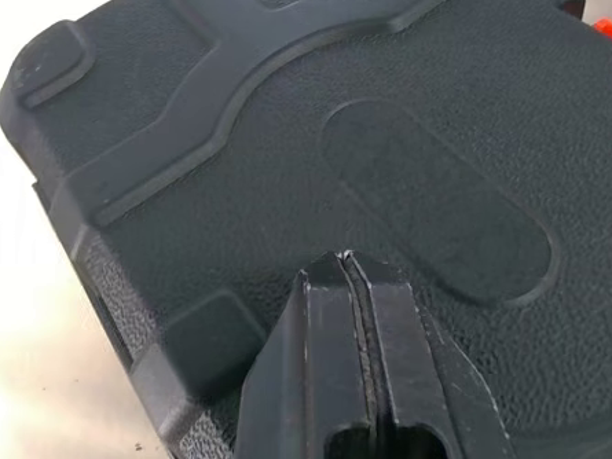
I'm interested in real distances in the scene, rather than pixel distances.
[request] Point [367, 205] to point [460, 412], how far?
[reply] 6.2 cm
[request] how far away is point [315, 74] from the camera in this shot
[reply] 13.9 cm
[request] Estimate the camera's range to point [367, 205].
[reply] 11.7 cm
[request] whats closer to the camera point [451, 345] or point [590, 307]
[reply] Point [451, 345]
[request] For this image, determine the depth of point [460, 412].
[reply] 6.1 cm
[request] Let me check the distance from point [451, 345] to point [605, 256].
[reply] 5.0 cm
[request] What depth does the camera see point [605, 256] at?
[reply] 10.3 cm
